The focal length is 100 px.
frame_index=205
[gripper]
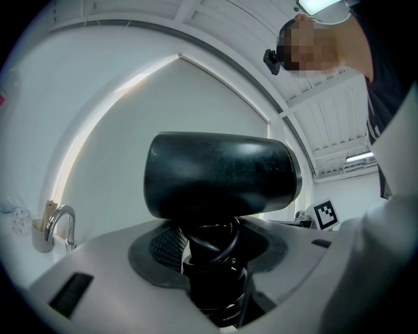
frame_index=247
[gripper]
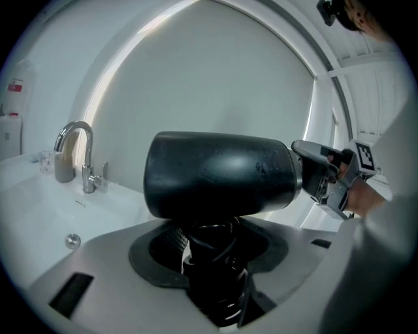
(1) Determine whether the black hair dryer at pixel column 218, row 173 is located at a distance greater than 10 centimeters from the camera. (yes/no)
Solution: no
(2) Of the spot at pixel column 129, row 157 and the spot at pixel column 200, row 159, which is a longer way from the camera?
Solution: spot at pixel column 129, row 157
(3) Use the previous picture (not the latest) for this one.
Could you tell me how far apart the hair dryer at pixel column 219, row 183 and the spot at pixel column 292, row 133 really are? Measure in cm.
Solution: 247.5
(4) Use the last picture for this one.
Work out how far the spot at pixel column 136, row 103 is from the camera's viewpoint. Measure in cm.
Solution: 39.8
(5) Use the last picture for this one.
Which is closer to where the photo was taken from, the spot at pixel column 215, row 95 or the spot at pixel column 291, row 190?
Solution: spot at pixel column 291, row 190
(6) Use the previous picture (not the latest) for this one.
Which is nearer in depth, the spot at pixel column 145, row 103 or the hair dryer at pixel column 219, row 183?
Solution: hair dryer at pixel column 219, row 183
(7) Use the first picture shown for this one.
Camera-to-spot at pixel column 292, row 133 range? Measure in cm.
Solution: 166.4
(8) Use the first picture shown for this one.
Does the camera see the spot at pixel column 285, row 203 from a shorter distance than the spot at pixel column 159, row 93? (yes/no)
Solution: yes
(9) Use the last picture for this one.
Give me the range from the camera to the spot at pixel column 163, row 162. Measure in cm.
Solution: 7.0
